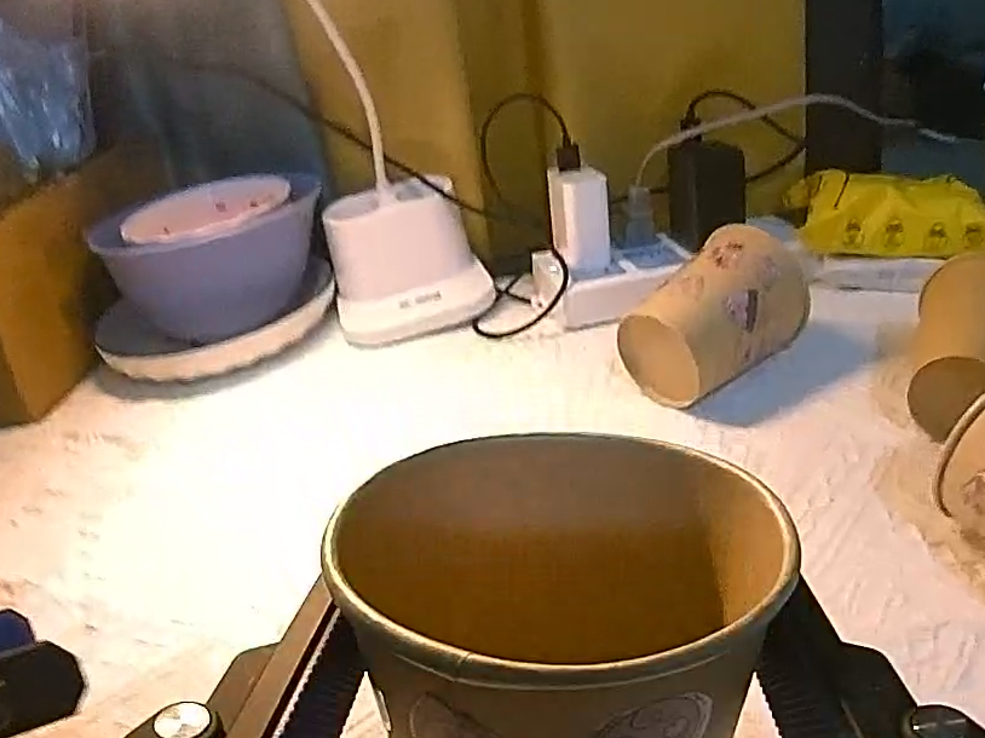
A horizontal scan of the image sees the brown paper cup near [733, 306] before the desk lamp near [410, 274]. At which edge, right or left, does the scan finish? Left.
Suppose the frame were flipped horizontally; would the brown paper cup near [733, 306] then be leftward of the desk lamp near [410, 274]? Yes.
